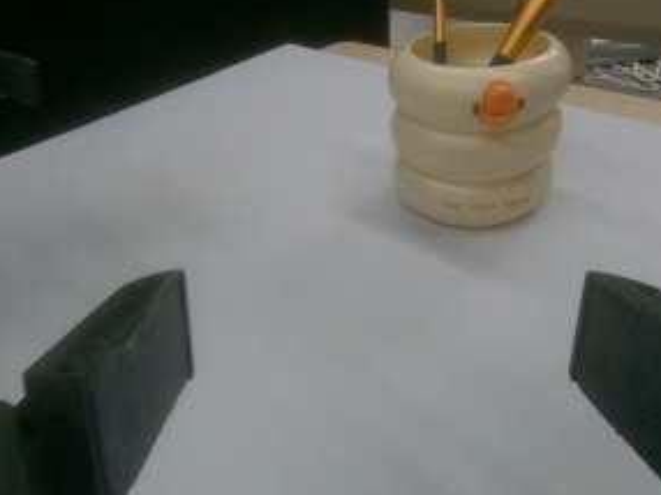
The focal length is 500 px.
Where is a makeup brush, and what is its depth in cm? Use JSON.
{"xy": [528, 24], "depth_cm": 28.7}
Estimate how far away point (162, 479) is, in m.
0.209
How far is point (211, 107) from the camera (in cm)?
50.6
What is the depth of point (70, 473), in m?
0.066
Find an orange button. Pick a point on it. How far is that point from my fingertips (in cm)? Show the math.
Where the fingertips would meet: pixel (373, 290), depth ~ 11.2 cm
Orange button: pixel (495, 109), depth ~ 25.4 cm
Forward = object depth - fingertip depth = 25.4 - 11.2 = 14.2 cm
Right of the fingertips ~ 7.3 cm
Down from the fingertips ~ -8.3 cm
Distance = sqrt(forward**2 + right**2 + down**2) = sqrt(14.2**2 + 7.3**2 + (-8.3)**2) = 18.0 cm
